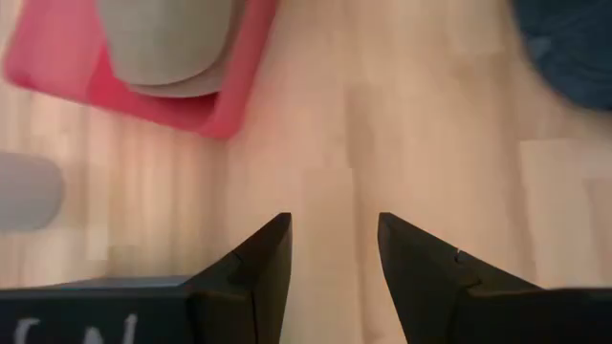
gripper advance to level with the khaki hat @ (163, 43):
16 cm
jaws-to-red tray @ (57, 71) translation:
left: 25 cm, then up: 5 cm, then forward: 21 cm
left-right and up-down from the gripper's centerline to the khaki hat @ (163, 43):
left: 12 cm, then up: 7 cm
